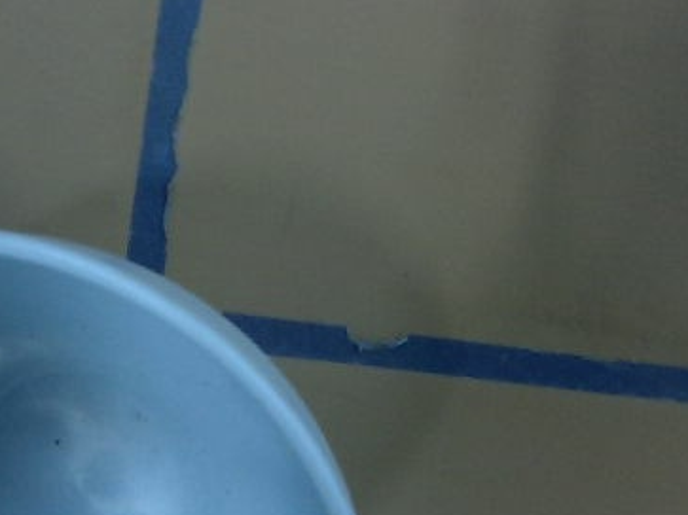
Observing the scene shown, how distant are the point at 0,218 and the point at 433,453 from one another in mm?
129

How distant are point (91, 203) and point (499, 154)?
106 mm

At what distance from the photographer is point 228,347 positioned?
0.191 meters

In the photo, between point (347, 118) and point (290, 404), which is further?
point (347, 118)

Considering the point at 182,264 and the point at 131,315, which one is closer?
the point at 131,315

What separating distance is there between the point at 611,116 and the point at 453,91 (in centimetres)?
4.4

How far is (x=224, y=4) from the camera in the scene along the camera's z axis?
0.218m

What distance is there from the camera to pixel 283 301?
0.747 feet

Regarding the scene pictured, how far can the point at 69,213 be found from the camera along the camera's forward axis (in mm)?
216

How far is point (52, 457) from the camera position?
0.202 metres

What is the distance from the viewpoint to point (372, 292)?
0.761 ft

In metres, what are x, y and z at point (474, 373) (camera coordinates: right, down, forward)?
(0.035, 0.032, 0.239)

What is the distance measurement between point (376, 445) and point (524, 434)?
0.042 m

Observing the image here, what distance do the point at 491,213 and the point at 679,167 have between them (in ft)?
0.177

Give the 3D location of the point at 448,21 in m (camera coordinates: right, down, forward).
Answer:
(0.026, -0.060, 0.229)

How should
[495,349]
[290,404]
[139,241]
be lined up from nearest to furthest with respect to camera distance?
[290,404], [139,241], [495,349]

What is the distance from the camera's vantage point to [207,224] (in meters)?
0.222

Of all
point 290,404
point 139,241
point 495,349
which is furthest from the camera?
point 495,349

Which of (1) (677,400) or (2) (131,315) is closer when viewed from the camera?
(2) (131,315)

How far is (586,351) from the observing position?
9.65 inches

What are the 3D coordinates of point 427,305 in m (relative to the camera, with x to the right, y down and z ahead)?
(0.022, 0.013, 0.235)

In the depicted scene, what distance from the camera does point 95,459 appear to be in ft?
0.664

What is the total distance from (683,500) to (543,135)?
0.113 m
